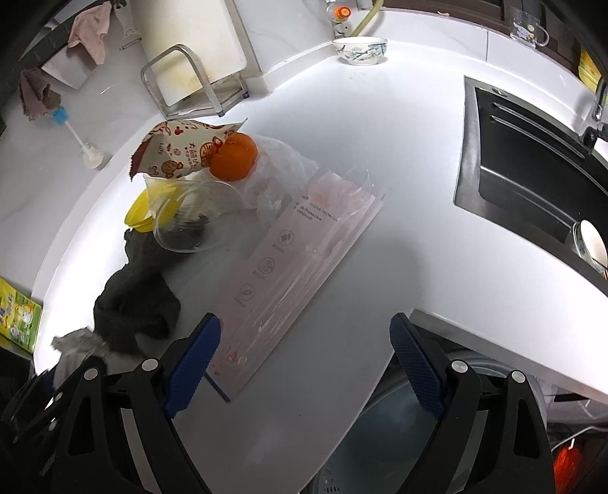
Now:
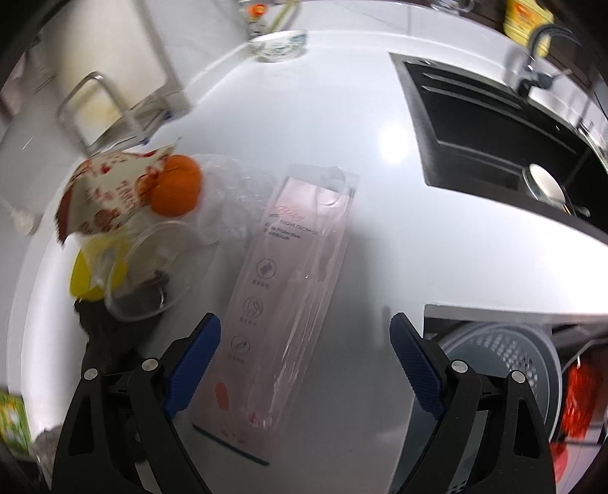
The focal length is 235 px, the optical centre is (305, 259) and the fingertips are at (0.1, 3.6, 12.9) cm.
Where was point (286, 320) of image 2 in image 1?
[287, 281]
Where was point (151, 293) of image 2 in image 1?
[191, 236]
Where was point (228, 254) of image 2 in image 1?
[261, 220]
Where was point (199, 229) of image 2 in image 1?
[244, 195]
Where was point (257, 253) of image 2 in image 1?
[283, 224]
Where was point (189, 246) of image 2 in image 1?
[233, 207]
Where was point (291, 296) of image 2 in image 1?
[296, 263]
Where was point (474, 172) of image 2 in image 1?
[518, 209]
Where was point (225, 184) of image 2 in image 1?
[274, 164]
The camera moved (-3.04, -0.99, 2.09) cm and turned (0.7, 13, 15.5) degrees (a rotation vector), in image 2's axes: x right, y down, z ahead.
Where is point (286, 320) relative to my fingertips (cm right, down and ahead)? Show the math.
Match in image 1: (287, 281)
Lens distortion: small
Corrected for the turn = (287, 281) rotated by (-0.7, -13, -15.5) degrees = (239, 296)
Disparity in x = 239 − 286 = -47 px
Pixels from centre = 239 − 305 = -66 px
Depth = (focal length × move right − pixels from centre × move ahead) ÷ disparity = (235 × (-3.04) − (-66) × 2.09) ÷ (-47) = (-714.4 − (-137.94)) ÷ (-47) = -576.46 ÷ (-47) = 12.3 cm
Right of the camera = (x − centre x) × depth ÷ focal length = (286 − 305) × 12.3 ÷ 235 = -1.0 cm
Down from the camera = (y − centre y) × depth ÷ focal length = (320 − 259) × 12.3 ÷ 235 = 3.2 cm
Offset = (right, down, depth) − fingertips = (-1.0, 3.2, 12.3) − (0.1, 3.6, 12.9) = (-1.1, -0.4, -0.6) cm
Between the fingers? yes
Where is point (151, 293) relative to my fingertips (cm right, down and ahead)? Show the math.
Match in image 1: (191, 236)
Lens distortion: too large to triangulate
Estimated depth ≈ 14.3 cm
Right of the camera ≈ -11.2 cm
Down from the camera ≈ 2.4 cm
Offset = (right, down, depth) − fingertips = (-11.2, 2.4, 14.3) − (0.1, 3.6, 12.9) = (-11.3, -1.2, 1.4) cm
Between the fingers? no
